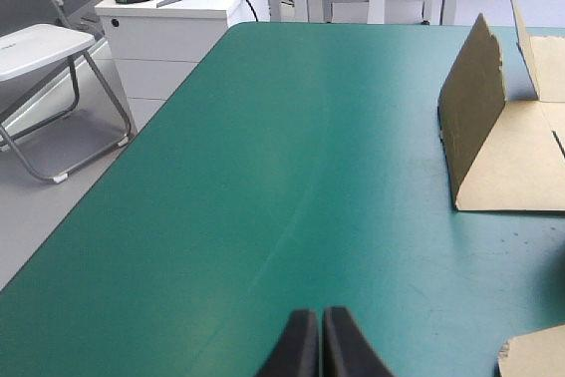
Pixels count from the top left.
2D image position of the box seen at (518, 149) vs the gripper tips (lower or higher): higher
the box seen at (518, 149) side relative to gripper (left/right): right
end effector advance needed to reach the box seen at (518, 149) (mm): 356
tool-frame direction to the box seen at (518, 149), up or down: down
